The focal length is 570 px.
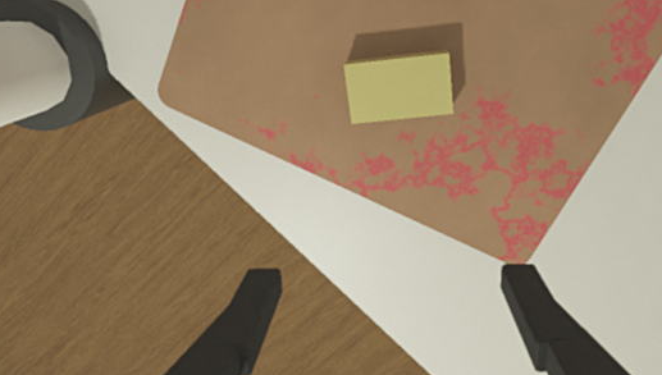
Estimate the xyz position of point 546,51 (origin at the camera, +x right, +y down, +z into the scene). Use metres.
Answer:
(0.146, -0.092, 0.381)

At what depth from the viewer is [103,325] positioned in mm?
1274

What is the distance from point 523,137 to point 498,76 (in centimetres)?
4.8

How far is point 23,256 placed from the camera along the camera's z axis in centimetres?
124.1

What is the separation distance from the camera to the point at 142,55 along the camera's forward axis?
16.68 inches

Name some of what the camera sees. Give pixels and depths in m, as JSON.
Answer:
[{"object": "block", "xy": [398, 86], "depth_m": 0.381}]

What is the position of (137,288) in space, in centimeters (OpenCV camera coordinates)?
(-39.9, 21.2, 123.2)

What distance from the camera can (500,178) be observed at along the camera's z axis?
41.4 centimetres

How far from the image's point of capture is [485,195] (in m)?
0.419

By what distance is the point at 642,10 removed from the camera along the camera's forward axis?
1.195 feet

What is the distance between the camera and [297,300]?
3.908ft

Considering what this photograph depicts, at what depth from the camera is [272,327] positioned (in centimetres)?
122.1
